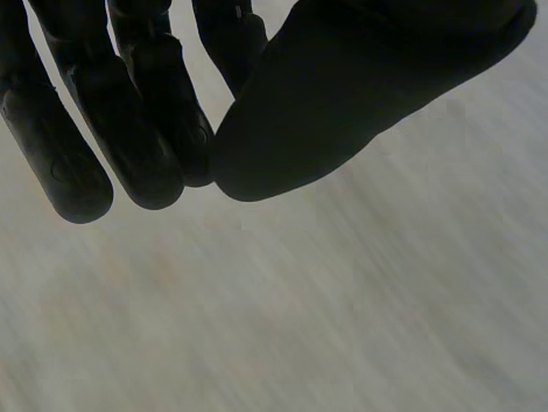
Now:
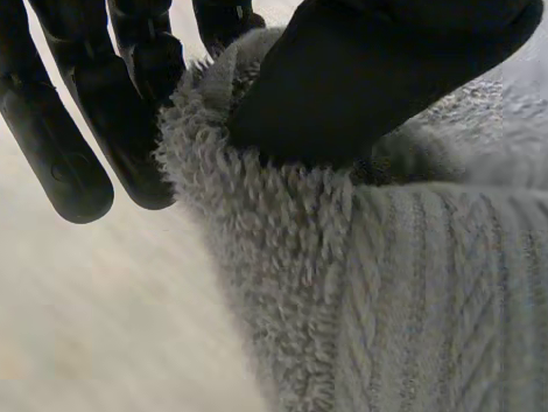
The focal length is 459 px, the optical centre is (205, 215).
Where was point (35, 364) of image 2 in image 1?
[153, 299]
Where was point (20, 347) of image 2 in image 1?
[143, 283]
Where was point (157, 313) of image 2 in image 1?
[259, 275]
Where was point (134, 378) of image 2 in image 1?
[232, 325]
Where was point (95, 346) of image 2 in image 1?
[203, 293]
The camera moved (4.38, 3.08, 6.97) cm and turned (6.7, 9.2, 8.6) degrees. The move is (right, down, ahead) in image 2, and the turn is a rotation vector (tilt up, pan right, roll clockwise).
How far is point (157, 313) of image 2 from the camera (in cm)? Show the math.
Match in image 1: (259, 275)
Lens distortion: small
Without the rotation = (259, 275) rotated by (-6.7, -9.2, -8.6) degrees = (198, 327)
Shift in x = 198 − 157 = 41 px
Pixels from centre = 198 − 205 = -7 px
Depth = (focal length × move right − pixels from centre × move ahead) ÷ shift = (459 × 4.38 − (-7) × 6.97) ÷ 41 = (2010.42 − (-48.79)) ÷ 41 = 2059.21 ÷ 41 = 50.2 cm
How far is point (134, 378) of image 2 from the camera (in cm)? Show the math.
Match in image 1: (232, 325)
Lens distortion: small
Without the rotation = (232, 325) rotated by (-6.7, -9.2, -8.6) degrees = (179, 384)
Shift in x = 179 − 134 = 45 px
Pixels from centre = 179 − 205 = -26 px
Depth = (focal length × move right − pixels from centre × move ahead) ÷ shift = (459 × 4.38 − (-26) × 6.97) ÷ 45 = (2010.42 − (-181.22)) ÷ 45 = 2191.64 ÷ 45 = 48.7 cm
